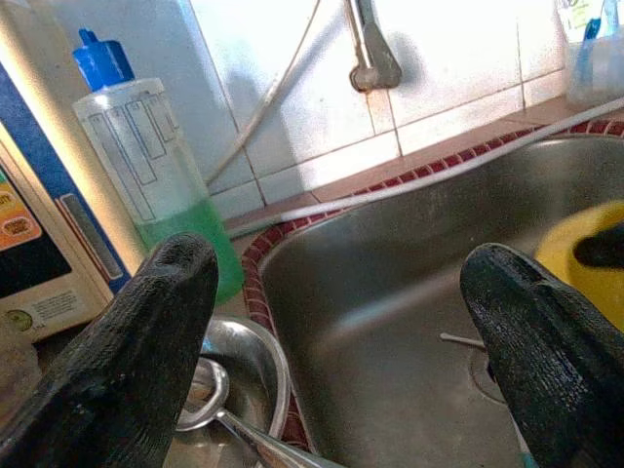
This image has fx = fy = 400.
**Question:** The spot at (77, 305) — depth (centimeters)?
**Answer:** 29.1

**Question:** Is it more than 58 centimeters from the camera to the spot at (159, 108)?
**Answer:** No

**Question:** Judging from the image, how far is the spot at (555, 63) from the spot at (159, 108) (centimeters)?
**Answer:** 52.0

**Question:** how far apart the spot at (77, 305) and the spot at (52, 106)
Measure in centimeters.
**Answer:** 14.1

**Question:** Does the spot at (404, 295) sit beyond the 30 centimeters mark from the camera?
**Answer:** Yes

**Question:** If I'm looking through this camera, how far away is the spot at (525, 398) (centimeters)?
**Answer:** 7.5

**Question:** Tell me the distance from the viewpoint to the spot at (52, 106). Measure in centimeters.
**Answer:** 24.5

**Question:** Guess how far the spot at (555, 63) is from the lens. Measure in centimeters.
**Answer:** 52.2

